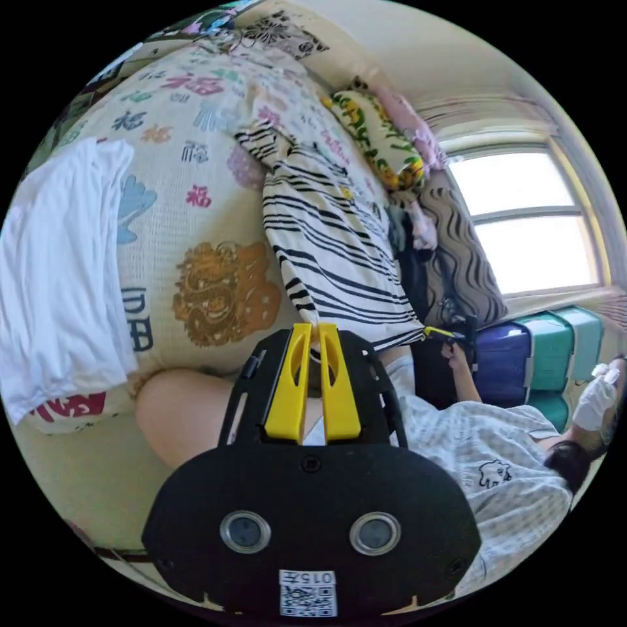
**Question:** Find the depth of the spot at pixel (275,292). Reply in plain English.
**Answer:** Roughly 30.7 cm.

**Question:** Where along the depth axis is the spot at pixel (427,266), counting from the camera? Reply in plain English.
**Answer:** Depth: 95.0 cm.

**Question:** The spot at pixel (224,297) — depth? Reply in plain English.
**Answer:** It's roughly 24.2 cm from the lens.

**Question:** The spot at pixel (392,199) — depth? Reply in plain English.
**Answer:** Roughly 100.2 cm.

